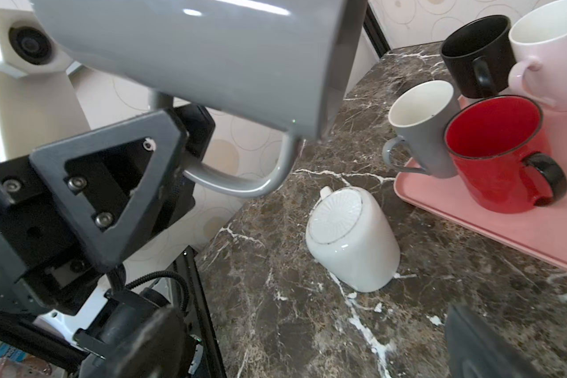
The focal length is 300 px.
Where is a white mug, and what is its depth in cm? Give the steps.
Location: (350, 238)
Edges: (315, 259), (385, 218)
Size in pixels = sqrt((385 - 315)**2 + (259 - 218)**2) = 81 px
Actual size ~ 8.6 cm
Depth = focal length * actual size / size in pixels = 300 * 8.6 / 81 = 31.9 cm
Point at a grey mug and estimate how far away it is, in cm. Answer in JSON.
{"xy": [418, 110], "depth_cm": 39.6}
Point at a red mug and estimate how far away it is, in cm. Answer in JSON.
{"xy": [495, 137], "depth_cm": 33.5}
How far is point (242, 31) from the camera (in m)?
0.088
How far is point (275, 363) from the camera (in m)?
0.357
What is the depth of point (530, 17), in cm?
35.8
